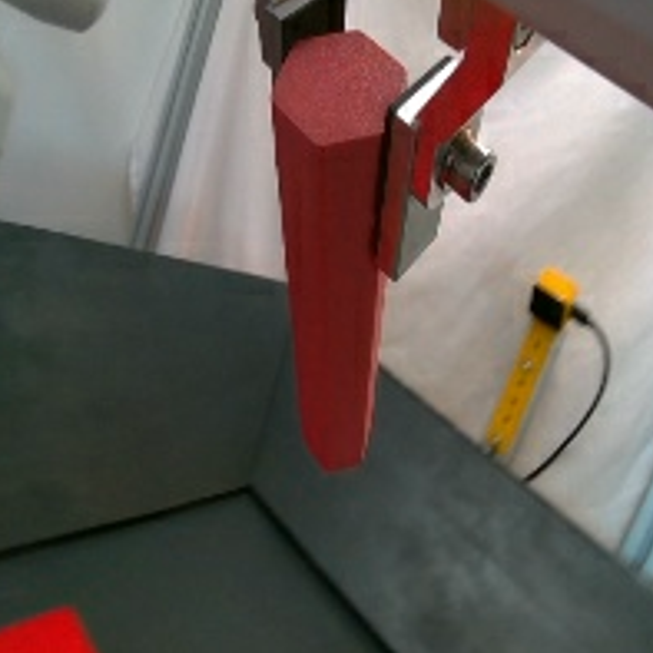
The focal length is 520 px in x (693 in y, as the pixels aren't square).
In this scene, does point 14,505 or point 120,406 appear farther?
point 120,406

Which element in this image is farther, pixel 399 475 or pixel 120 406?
pixel 399 475

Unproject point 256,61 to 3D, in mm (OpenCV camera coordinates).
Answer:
(-132, -378, 966)

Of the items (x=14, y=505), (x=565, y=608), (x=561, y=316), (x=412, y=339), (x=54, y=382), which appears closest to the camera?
(x=14, y=505)

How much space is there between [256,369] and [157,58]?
0.652m

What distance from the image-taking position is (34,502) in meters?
0.418

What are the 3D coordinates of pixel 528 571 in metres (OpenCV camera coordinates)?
(0.206, 0.187, 0.537)

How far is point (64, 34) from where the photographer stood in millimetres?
902

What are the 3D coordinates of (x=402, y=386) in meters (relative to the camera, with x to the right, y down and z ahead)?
(0.097, 0.057, 0.668)

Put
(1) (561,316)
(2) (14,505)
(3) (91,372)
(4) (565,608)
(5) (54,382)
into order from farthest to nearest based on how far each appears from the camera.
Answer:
1. (1) (561,316)
2. (4) (565,608)
3. (3) (91,372)
4. (5) (54,382)
5. (2) (14,505)

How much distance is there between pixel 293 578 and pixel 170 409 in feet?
0.602

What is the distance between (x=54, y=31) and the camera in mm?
887

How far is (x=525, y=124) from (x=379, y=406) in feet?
1.117

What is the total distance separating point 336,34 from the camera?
127 millimetres

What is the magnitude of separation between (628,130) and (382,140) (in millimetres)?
636

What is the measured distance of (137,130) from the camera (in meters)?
1.065

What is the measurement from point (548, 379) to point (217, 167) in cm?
66.5

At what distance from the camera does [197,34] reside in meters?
1.002

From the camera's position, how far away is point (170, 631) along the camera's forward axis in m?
0.421

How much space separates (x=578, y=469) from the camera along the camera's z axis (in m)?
0.642

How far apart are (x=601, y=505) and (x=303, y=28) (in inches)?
25.05

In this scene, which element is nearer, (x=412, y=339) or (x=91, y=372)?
(x=91, y=372)

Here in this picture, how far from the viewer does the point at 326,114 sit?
11.6 cm
